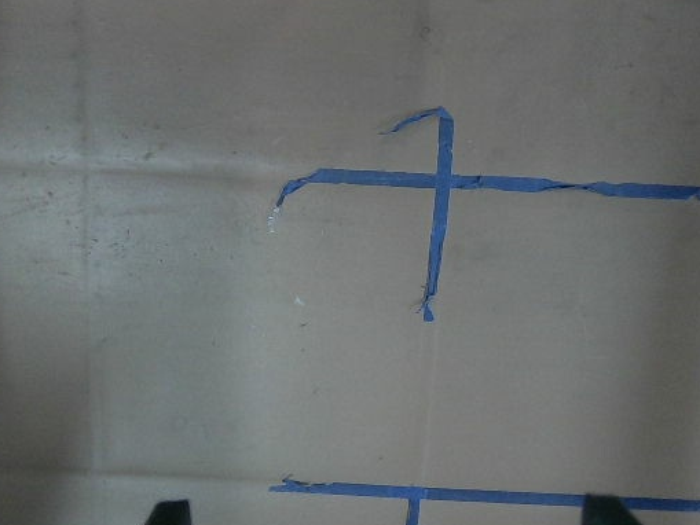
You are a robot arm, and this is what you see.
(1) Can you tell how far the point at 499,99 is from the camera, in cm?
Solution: 44.4 centimetres
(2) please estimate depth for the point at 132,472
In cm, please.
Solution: 49.1 centimetres
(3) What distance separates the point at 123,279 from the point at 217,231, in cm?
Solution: 7.9 centimetres
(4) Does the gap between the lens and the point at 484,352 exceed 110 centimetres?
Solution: no
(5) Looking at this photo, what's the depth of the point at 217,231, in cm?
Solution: 45.8 centimetres
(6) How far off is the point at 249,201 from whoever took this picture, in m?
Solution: 0.454 metres
